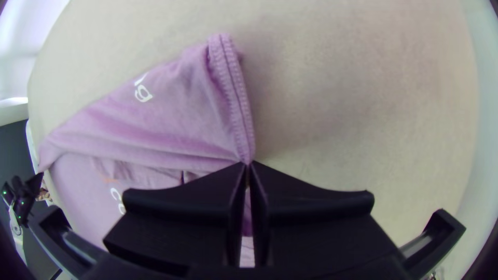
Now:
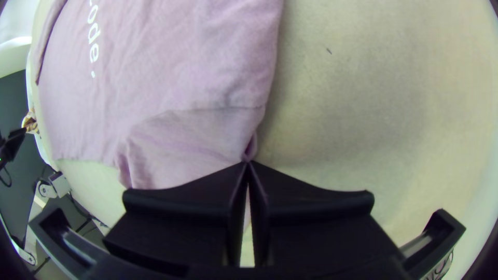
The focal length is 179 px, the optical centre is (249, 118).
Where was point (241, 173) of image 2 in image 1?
on the gripper
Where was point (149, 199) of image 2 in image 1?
on the gripper
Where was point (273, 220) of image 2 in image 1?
on the gripper
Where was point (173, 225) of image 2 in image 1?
on the gripper
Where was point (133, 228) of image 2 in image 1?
on the gripper
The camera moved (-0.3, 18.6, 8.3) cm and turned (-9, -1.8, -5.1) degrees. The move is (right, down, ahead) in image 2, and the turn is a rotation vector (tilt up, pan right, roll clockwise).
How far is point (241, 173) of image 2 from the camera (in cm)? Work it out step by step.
Same point in image 1: it moves with the camera, so can't triangulate
Depth by eye ≈ 7.3 cm
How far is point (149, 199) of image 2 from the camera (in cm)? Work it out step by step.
Same point in image 1: it moves with the camera, so can't triangulate
Depth by eye ≈ 3.8 cm
